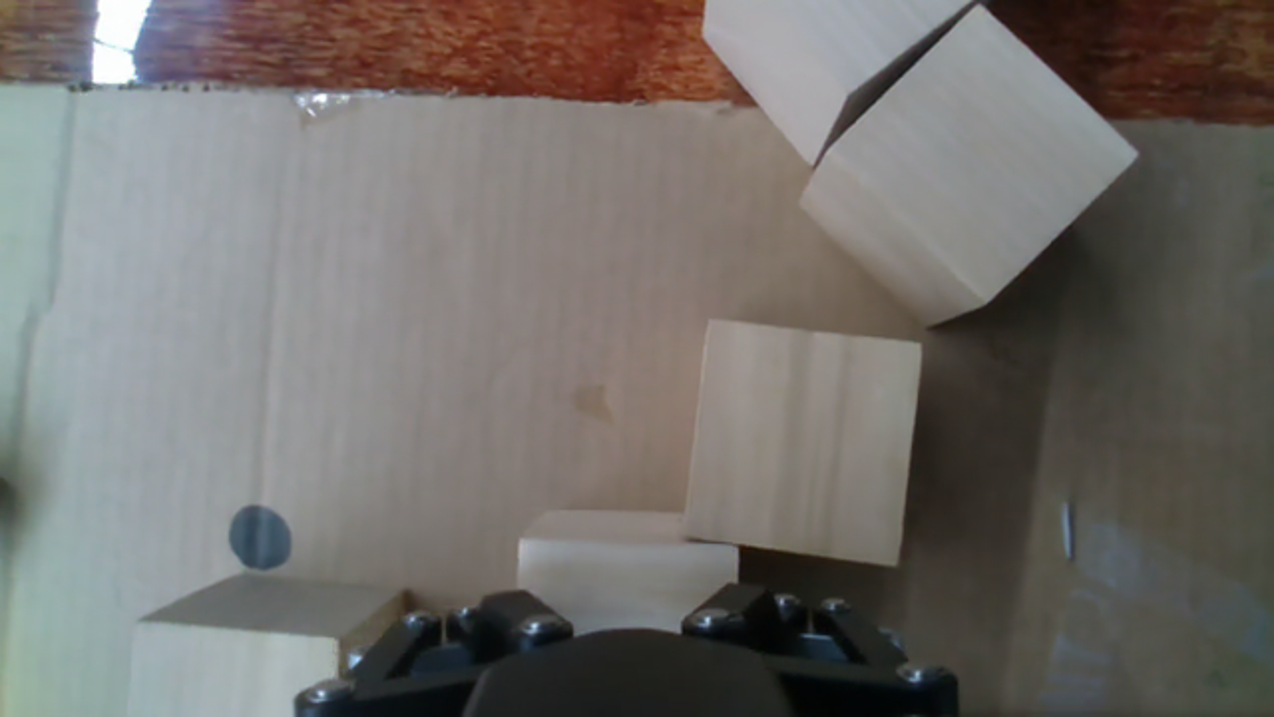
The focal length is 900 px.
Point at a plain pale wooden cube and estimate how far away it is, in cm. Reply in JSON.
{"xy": [612, 566], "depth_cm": 23.9}
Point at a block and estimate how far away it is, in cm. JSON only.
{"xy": [980, 156], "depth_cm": 24.7}
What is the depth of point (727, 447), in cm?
24.6
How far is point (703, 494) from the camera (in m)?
0.246
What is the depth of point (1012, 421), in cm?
30.2
